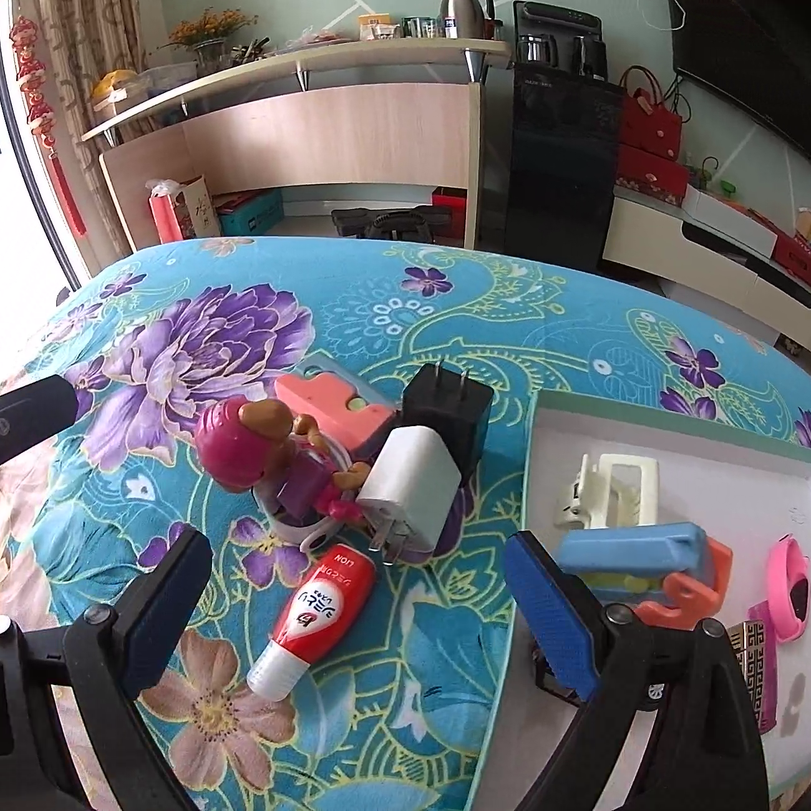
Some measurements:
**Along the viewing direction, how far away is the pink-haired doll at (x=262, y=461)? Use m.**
0.145 m

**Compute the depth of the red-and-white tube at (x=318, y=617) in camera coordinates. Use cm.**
14.0 cm

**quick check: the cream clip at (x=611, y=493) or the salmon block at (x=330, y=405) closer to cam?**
The cream clip

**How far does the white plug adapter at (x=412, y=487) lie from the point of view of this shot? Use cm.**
15.2 cm

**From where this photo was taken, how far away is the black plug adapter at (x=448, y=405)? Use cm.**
16.8 cm

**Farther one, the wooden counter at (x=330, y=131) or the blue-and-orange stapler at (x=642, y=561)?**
The wooden counter

